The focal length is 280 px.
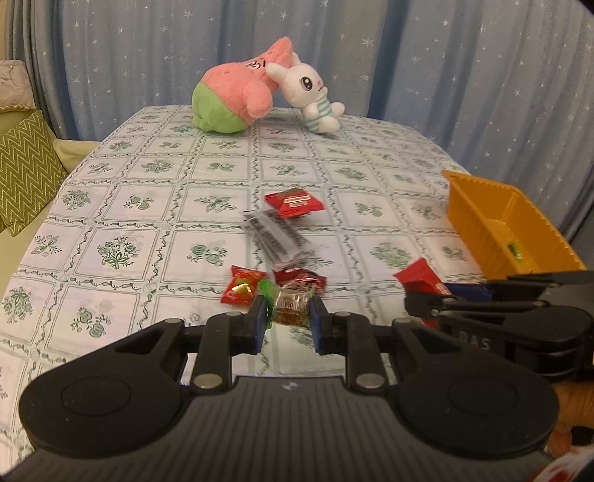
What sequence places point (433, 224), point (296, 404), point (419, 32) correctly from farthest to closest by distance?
point (419, 32) > point (433, 224) > point (296, 404)

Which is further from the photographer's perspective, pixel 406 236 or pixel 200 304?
pixel 406 236

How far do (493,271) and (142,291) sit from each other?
38.9cm

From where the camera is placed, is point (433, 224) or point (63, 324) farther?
point (433, 224)

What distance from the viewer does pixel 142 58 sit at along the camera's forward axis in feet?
2.339

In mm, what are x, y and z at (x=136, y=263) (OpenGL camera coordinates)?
(-153, -29, -246)

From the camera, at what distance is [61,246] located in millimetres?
239

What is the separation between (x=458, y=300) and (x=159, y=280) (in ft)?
0.795

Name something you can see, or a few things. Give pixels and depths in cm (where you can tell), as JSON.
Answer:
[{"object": "pink-and-green plush", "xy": [237, 96], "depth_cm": 43.2}, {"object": "zigzag cushion", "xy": [26, 167]}, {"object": "white bunny plush", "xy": [312, 92], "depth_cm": 49.2}, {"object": "dark red foil candy", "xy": [300, 279], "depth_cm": 23.8}, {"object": "red packet", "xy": [294, 200], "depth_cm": 30.8}, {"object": "red-gold candy", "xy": [241, 285], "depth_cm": 22.7}]

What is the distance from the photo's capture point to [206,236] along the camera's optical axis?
0.289 m

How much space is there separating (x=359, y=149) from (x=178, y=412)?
54.2 cm

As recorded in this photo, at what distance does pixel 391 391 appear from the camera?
5.7cm

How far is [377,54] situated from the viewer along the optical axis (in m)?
0.608

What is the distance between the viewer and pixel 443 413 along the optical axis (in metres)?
0.044

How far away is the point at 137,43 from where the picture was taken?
26.65 inches

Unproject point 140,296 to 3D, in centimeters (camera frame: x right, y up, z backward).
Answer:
(-13.4, -5.5, -21.9)

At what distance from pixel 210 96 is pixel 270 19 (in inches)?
16.97

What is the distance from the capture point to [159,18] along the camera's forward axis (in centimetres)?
61.5
